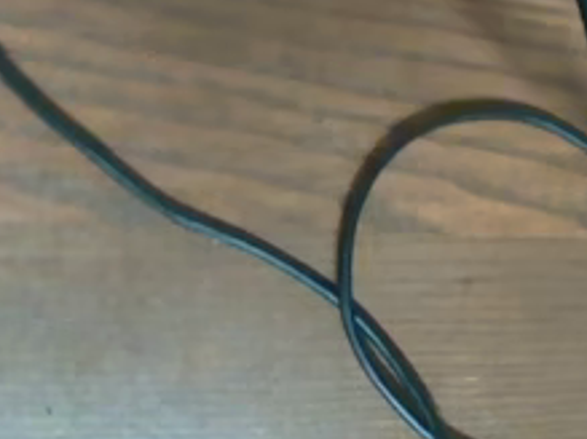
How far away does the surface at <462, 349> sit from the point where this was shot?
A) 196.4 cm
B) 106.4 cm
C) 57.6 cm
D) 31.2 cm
D
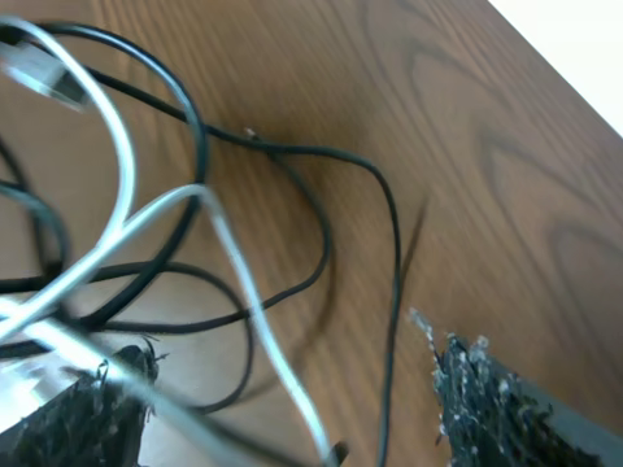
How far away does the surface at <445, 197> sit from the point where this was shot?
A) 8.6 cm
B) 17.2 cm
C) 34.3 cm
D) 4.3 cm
C
